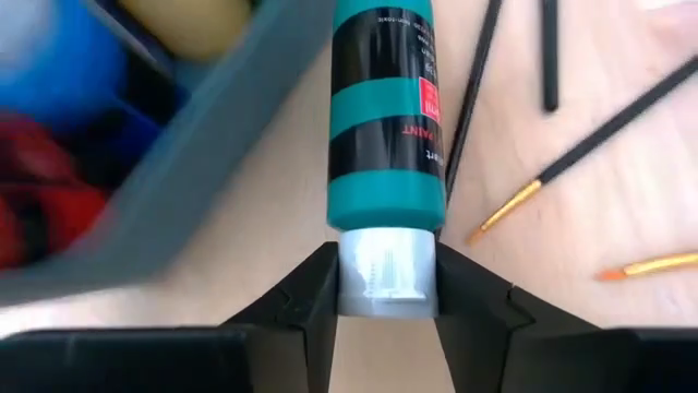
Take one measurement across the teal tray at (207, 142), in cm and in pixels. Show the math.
Real size ≈ 13.6 cm
Opposite edges: (57, 296), (326, 22)
Size in the image = √((326 - 57)² + (296 - 22)²) = 384 px
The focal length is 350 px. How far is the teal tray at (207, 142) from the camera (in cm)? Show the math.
Depth = focal length × real size / size in the image = 350 × 13.6 / 384 = 12.4 cm
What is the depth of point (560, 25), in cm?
14.4
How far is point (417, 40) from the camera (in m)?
0.10
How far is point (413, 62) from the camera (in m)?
0.10
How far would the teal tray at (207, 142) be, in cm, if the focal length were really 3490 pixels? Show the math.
Depth = focal length × real size / size in the image = 3490 × 13.6 / 384 = 123.6 cm
